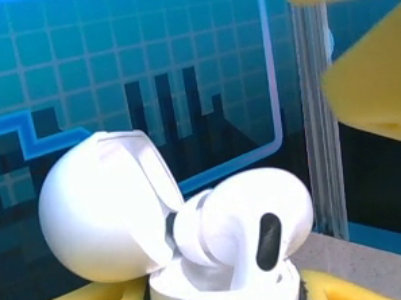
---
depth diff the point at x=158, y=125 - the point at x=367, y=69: 51.0cm
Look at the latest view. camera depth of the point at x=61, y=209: 7.2cm
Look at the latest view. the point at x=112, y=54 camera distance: 58.9cm
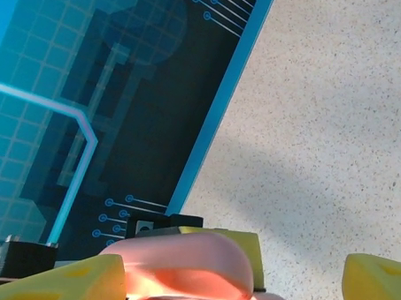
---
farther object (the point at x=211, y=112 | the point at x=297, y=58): The point at x=211, y=112
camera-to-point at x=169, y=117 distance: 75.9cm
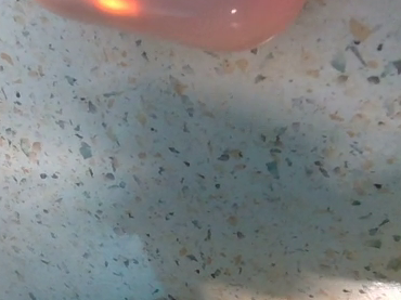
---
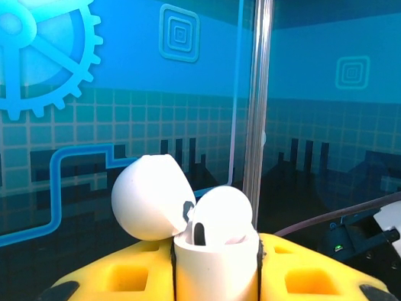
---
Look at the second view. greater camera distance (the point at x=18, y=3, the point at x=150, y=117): The point at x=150, y=117
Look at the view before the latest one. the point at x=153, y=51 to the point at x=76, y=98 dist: 2.8cm
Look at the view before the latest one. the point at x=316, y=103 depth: 8.8cm
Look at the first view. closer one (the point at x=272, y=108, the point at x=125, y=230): The point at x=125, y=230
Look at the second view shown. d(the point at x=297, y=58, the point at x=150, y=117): 32.4cm
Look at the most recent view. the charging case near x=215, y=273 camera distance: 6.5cm
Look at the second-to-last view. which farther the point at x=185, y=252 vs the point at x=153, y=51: The point at x=185, y=252
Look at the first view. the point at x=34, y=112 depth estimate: 53.7cm
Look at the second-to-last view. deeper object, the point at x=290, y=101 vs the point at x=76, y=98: The point at x=76, y=98
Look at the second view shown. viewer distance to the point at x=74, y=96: 66.0cm
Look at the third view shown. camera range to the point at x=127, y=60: 10.3cm
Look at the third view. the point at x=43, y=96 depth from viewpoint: 11.9cm
